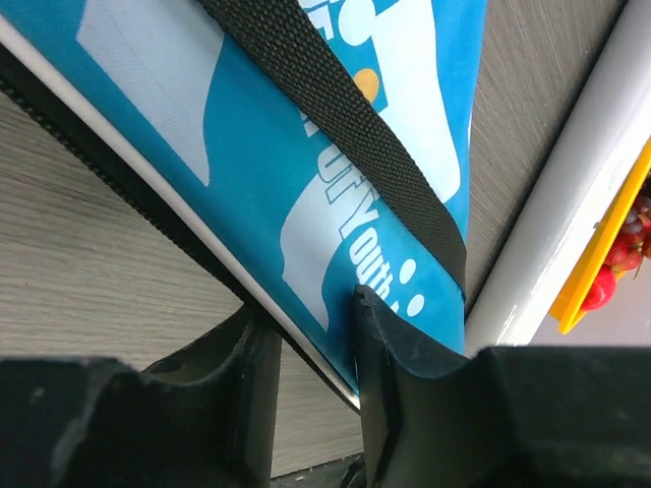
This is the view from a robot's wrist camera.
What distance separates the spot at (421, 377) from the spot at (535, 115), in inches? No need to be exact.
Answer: 13 in.
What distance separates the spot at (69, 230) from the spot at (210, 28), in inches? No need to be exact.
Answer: 4 in.
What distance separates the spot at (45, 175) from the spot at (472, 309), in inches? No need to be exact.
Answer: 16 in.
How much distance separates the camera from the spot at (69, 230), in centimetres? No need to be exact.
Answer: 14 cm.
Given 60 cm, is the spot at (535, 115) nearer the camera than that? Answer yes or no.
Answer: Yes.
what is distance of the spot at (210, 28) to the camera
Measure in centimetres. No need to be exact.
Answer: 9 cm.
